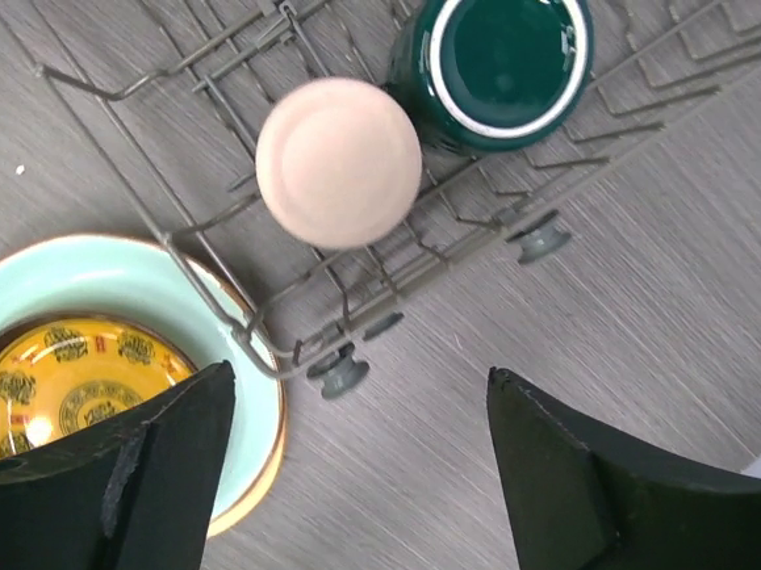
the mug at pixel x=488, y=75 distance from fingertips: 15.4 centimeters
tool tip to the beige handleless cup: 8.2 centimeters
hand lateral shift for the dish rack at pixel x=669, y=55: 18.7 centimeters to the right
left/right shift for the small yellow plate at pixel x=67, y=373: 17.8 centimeters to the left
